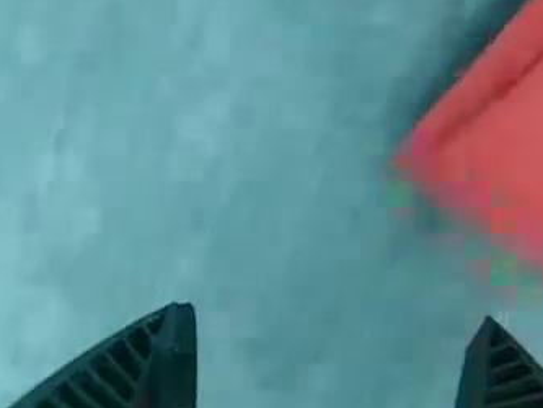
<question>How much farther into the scene does point (0, 177) lie than point (119, 351)? [metres] Reply in plain English.</question>
<answer>Point (0, 177) sits deeper in the scene than point (119, 351), by 0.112 meters.</answer>
<question>Give the depth of point (183, 84) relative to the camera. [metres] Reply in plain English.</question>
<answer>From the viewpoint of this photo, point (183, 84) is 0.225 meters away.</answer>
<question>What's the 3D distance point (183, 84) to point (198, 209)? [metres] Reply in plain English.</question>
<answer>A straight line from point (183, 84) to point (198, 209) would be 0.040 meters long.</answer>
<question>Give me the depth of point (198, 209). [metres] Reply in plain English.</question>
<answer>From where the picture was taken, point (198, 209) is about 0.232 meters away.</answer>
<question>Work out how far point (56, 199) is from the camera's viewpoint. [metres] Reply in plain English.</question>
<answer>Point (56, 199) sits 0.231 meters from the camera.</answer>
<question>I'd like the distance from the camera to point (336, 150). [metres] Reply in plain English.</question>
<answer>In camera coordinates, point (336, 150) has a depth of 0.230 meters.</answer>
<question>what's the real distance point (0, 177) to point (119, 351)
[metres] Reply in plain English.</question>
<answer>A string stretched from point (0, 177) to point (119, 351) would measure 0.132 meters.</answer>
<question>distance camera point (372, 235)
[metres] Reply in plain English.</question>
<answer>Measured from the camera, point (372, 235) is 0.236 meters away.</answer>
